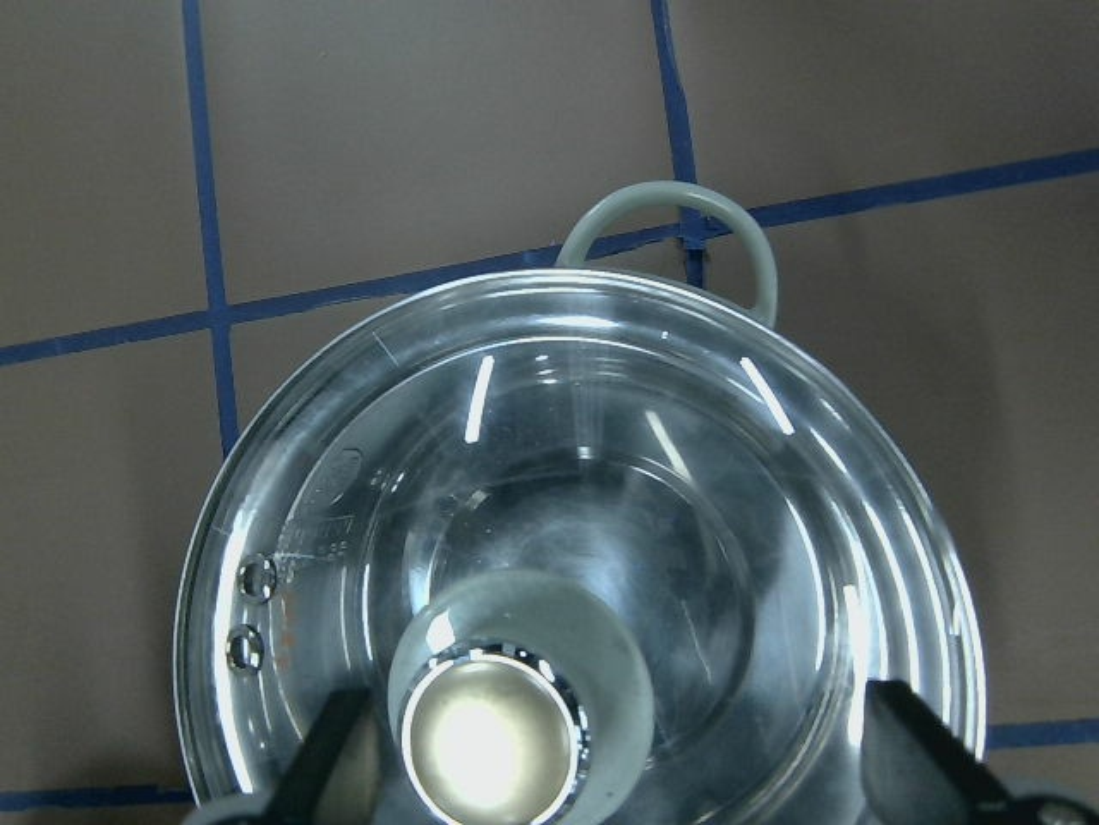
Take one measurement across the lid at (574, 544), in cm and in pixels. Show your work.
Real span ≈ 23.2 cm
Opposite edges: (198, 524), (957, 566)
Apparent span = √((957 - 198)² + (566 - 524)²) = 760 px
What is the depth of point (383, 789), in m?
0.272
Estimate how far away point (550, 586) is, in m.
0.210
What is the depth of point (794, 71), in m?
0.361
